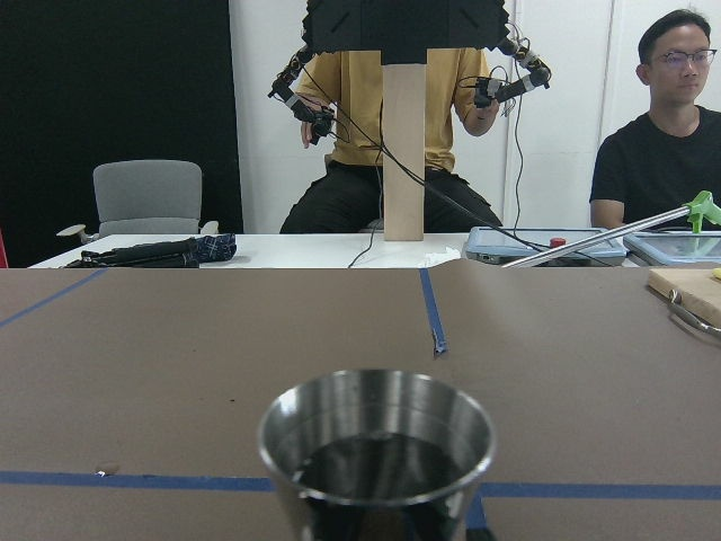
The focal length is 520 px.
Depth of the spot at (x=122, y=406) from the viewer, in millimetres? 346 millimetres
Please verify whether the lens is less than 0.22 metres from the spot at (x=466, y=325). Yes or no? No
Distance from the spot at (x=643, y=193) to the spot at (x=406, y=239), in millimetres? 850 millimetres
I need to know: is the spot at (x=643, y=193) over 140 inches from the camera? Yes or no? No
